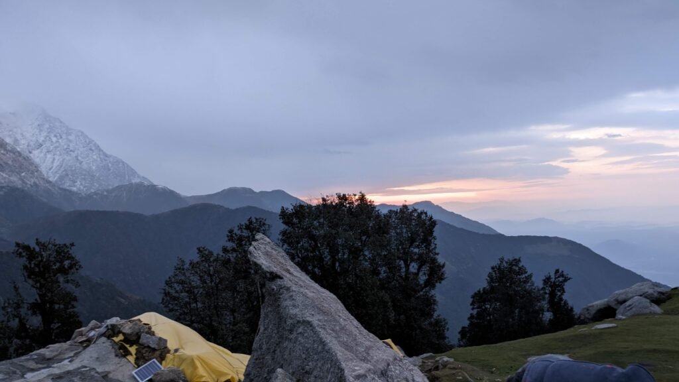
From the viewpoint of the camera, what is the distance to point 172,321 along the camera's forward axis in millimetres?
31453

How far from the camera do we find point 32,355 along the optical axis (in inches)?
1121

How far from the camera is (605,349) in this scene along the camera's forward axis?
105ft

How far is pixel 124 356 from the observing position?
27.3 metres

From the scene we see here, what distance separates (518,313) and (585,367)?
255 feet

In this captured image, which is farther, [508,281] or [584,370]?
[508,281]

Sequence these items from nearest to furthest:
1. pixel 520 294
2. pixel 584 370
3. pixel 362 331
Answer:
pixel 584 370
pixel 362 331
pixel 520 294

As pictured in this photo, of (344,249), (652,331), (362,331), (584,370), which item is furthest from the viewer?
(344,249)

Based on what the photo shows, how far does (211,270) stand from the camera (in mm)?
58406

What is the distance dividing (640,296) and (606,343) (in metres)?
25.5

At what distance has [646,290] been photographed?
54.9 m

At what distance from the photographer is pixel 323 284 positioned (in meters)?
53.7

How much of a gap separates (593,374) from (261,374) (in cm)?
1398

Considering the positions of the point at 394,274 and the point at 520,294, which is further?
the point at 520,294

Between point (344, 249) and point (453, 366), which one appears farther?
point (344, 249)

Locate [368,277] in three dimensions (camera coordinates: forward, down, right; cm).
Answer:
(5091, 1044, 348)

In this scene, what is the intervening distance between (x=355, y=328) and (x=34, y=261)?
5145cm

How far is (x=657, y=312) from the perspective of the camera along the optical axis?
47.9 m

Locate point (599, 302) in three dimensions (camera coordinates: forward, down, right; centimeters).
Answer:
(5700, 1509, 3514)

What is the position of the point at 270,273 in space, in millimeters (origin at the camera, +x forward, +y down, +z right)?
(17125, 3349, -2811)

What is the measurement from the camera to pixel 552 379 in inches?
162

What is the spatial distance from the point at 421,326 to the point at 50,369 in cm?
4670

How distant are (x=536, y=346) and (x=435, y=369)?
1430 cm
